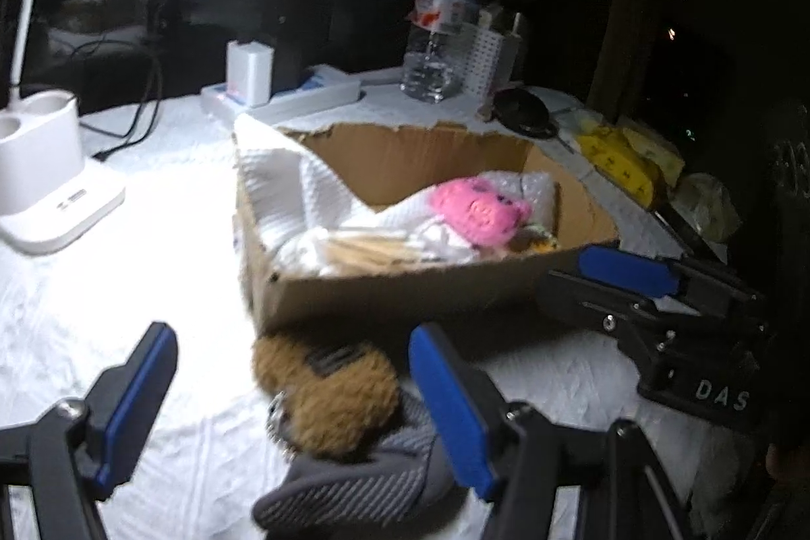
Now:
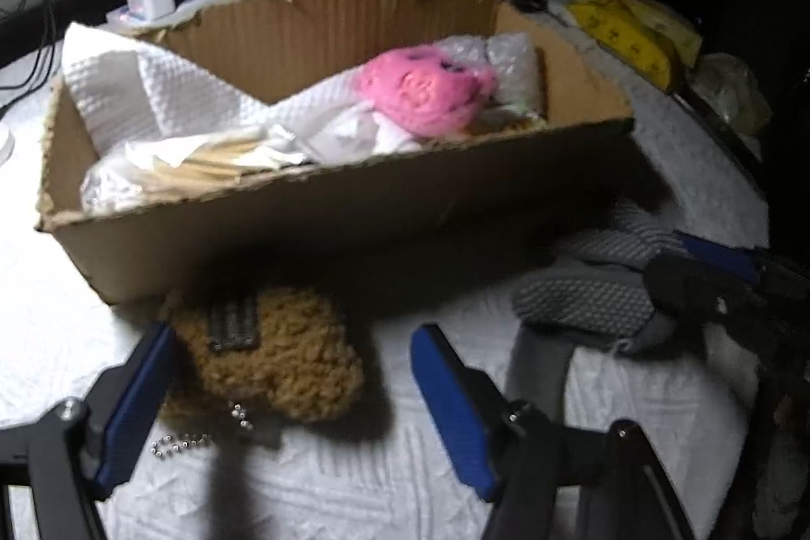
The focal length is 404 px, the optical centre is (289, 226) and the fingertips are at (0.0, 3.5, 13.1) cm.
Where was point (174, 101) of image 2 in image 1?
[321, 197]
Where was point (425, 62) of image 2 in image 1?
[487, 194]
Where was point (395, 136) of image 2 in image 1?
[460, 244]
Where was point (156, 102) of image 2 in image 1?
[309, 195]
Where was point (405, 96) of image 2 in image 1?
[472, 217]
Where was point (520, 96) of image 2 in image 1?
[540, 219]
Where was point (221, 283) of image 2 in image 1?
[338, 334]
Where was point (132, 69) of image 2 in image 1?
[293, 165]
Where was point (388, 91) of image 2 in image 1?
[459, 212]
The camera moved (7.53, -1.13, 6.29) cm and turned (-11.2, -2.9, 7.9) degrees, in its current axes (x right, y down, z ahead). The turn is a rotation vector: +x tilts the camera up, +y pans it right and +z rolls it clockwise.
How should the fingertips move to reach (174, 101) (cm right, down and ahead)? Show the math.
In image 1: (321, 197)
Lens distortion: small
Without the rotation = (321, 197) rotated by (11.2, 2.9, -7.9) degrees = (333, 109)
Parallax in x = 333 - 174 = 159 px
Pixels from centre = 333 - 289 = 44 px
Depth = (focal length · move right - pixels from centre · move ahead) / parallax = (404 · 7.53 - 44 · 6.29) / 159 = (3042.12 - 276.76) / 159 = 2765.36 / 159 = 17.4 cm
Right of the camera ≈ -5.3 cm
Down from the camera ≈ -5.7 cm
Offset = (right, down, depth) - fingertips = (-5.3, -5.7, 17.4) - (0.0, 3.5, 13.1) = (-5.3, -9.2, 4.3) cm
Is that point where the fingertips would close? no
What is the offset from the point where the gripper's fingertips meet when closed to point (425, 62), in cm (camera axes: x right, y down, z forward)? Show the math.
In image 1: (487, 194)
Lens distortion: too large to triangulate
Estimated depth ≈ 16.9 cm
Right of the camera ≈ 6.3 cm
Down from the camera ≈ -7.6 cm
Offset = (right, down, depth) - fingertips = (6.3, -7.6, 16.9) - (0.0, 3.5, 13.1) = (6.3, -11.1, 3.8) cm
Is that point where the fingertips would close? no
